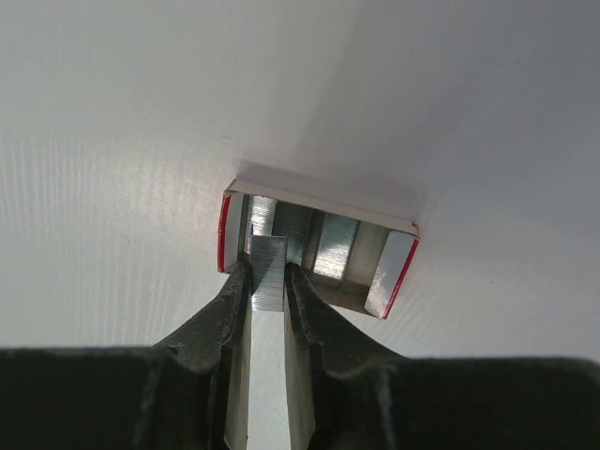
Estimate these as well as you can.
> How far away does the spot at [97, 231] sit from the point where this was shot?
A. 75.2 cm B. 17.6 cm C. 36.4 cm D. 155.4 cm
B. 17.6 cm
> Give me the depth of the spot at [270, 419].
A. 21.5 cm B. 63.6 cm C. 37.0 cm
A. 21.5 cm
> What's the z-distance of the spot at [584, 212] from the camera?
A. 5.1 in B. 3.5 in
A. 5.1 in
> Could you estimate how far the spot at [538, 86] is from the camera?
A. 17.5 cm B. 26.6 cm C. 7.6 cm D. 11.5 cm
D. 11.5 cm
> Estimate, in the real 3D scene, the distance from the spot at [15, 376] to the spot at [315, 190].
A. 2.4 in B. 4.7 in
B. 4.7 in
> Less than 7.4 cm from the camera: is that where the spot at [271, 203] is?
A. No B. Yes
A. No
